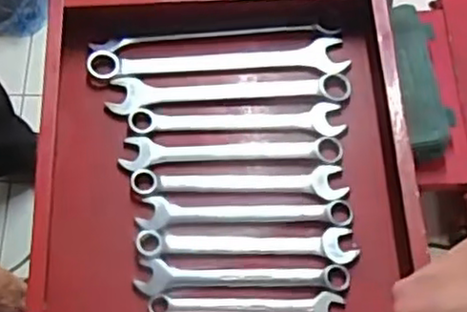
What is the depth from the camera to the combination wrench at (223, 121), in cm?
70.5
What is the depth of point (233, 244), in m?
0.650
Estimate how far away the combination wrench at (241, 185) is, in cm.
68.5
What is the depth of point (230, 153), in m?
0.694
